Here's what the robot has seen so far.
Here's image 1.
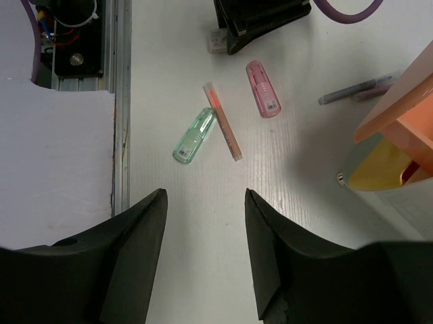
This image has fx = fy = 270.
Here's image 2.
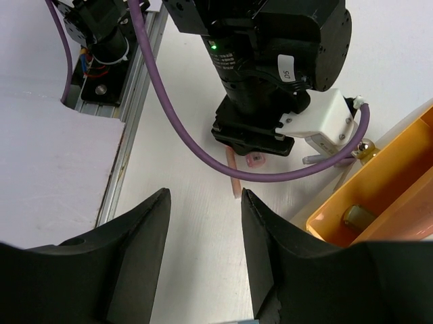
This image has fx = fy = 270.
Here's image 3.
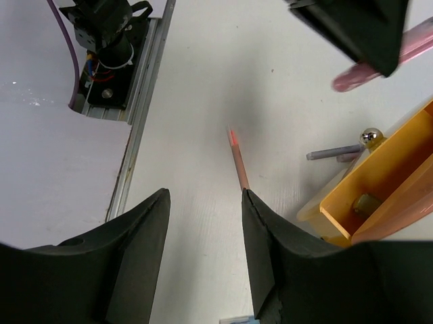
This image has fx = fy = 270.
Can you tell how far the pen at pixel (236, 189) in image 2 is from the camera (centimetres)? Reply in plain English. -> 40.2 centimetres from the camera.
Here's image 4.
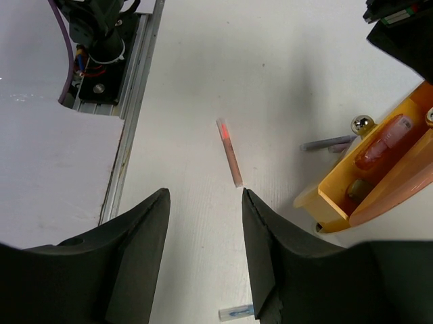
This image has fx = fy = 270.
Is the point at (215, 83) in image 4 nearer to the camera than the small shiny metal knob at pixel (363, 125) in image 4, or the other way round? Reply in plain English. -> The small shiny metal knob at pixel (363, 125) in image 4 is in front.
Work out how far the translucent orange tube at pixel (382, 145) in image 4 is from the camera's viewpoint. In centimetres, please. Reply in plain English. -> Approximately 29.8 centimetres.
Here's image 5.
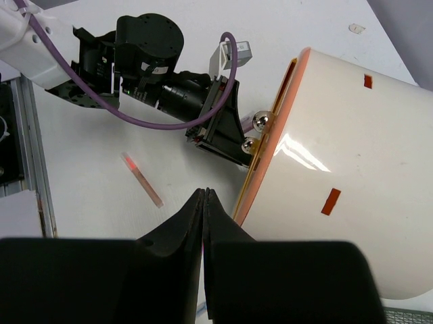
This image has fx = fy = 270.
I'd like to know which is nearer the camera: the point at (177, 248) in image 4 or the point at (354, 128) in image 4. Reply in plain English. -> That would be the point at (354, 128) in image 4.
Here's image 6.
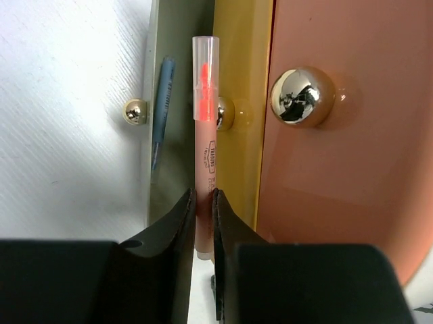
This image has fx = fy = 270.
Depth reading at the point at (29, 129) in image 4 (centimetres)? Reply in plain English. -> It's about 44.7 centimetres away.
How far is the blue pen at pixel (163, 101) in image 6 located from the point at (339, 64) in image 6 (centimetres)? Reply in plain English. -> I'd say 14.0 centimetres.
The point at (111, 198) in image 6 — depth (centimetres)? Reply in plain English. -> 27.8 centimetres or so.
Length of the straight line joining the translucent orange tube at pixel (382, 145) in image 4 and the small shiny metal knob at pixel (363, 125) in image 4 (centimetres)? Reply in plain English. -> Just about 3.8 centimetres.
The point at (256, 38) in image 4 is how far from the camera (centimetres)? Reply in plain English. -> Around 50.4 centimetres.
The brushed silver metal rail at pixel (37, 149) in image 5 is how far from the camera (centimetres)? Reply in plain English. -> Around 48.4 centimetres.
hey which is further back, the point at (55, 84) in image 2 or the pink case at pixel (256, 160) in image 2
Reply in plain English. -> My answer is the point at (55, 84) in image 2.
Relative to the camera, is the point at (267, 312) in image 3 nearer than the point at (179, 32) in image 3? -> Yes.
